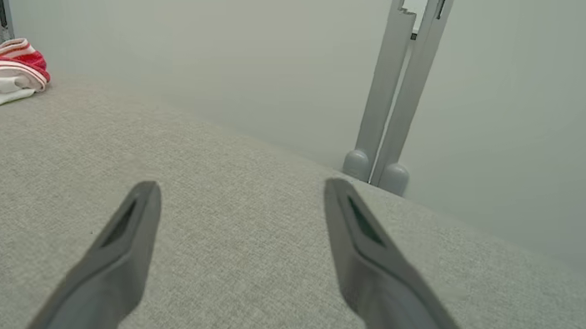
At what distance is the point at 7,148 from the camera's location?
320 millimetres

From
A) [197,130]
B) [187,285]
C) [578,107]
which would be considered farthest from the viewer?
[578,107]

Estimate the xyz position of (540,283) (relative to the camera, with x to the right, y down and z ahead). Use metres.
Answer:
(0.165, 0.081, 0.304)

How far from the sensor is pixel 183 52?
811 millimetres

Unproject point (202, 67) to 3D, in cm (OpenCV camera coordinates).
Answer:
(-18.2, -19.3, 80.7)

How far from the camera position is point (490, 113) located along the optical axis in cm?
61.2

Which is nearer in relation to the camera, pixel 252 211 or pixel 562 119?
pixel 252 211

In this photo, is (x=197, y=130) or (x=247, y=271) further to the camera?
(x=197, y=130)

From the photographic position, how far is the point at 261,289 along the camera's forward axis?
235 millimetres

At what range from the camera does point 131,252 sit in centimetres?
7.9

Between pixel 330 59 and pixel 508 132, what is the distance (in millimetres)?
273

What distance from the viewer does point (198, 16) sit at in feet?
2.505

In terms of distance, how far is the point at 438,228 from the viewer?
1.112ft

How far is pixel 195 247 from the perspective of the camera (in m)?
0.254

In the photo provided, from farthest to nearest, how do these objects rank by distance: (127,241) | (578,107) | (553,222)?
(553,222) → (578,107) → (127,241)

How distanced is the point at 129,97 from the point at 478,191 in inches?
20.43

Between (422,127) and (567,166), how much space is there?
18.6 cm

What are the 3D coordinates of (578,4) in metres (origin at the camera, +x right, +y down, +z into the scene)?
(0.329, -0.186, 0.523)

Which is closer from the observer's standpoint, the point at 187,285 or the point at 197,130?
the point at 187,285

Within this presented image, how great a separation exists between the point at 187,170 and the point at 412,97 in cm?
42.6

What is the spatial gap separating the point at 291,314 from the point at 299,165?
179mm

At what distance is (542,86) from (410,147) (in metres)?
0.188

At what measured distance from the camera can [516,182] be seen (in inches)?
24.94
